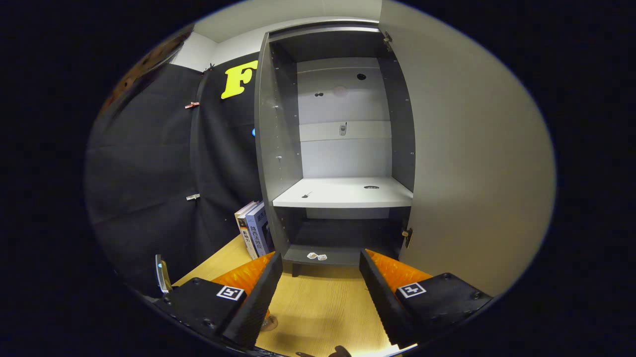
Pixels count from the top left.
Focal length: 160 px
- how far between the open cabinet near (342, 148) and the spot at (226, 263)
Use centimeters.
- The distance separating the open cabinet near (342, 148) and the spot at (226, 263) is roughly 73.1 centimeters.
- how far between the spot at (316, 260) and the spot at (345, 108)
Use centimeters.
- The distance separating the spot at (316, 260) and the spot at (345, 108) is roughly 58.4 centimeters.
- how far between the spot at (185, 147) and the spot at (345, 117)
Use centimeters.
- The distance separating the spot at (185, 147) and the spot at (345, 117) is roughly 92.3 centimeters.
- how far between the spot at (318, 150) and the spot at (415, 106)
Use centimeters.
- The distance separating the spot at (318, 150) and the spot at (415, 106) is roughly 37.5 centimeters.
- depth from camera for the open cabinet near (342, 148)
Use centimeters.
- The z-distance from the camera to the open cabinet near (342, 148) is 54.7 centimeters.
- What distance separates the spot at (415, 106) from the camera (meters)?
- The range from the camera to the spot at (415, 106) is 0.254 meters.
